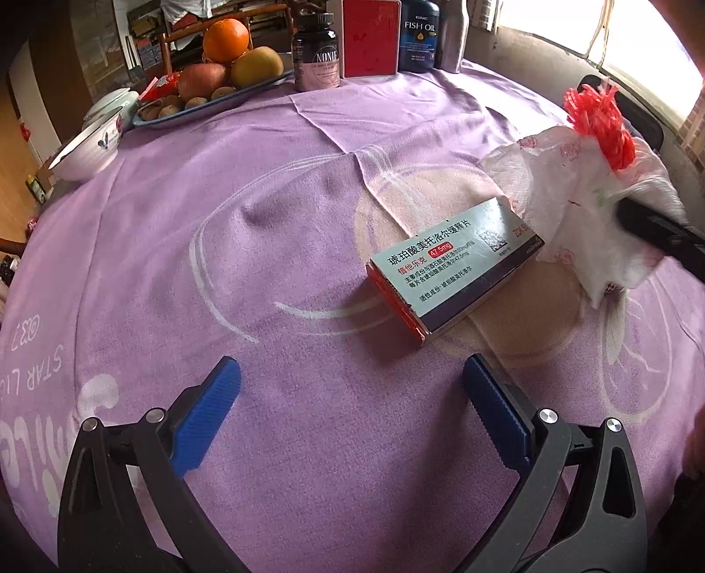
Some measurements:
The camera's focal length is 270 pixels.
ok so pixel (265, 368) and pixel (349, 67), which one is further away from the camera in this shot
pixel (349, 67)
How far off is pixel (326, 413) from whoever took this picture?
about 101 mm
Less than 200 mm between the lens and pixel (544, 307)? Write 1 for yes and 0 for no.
1
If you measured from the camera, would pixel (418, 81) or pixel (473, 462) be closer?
pixel (473, 462)
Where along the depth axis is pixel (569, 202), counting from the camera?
about 119 mm
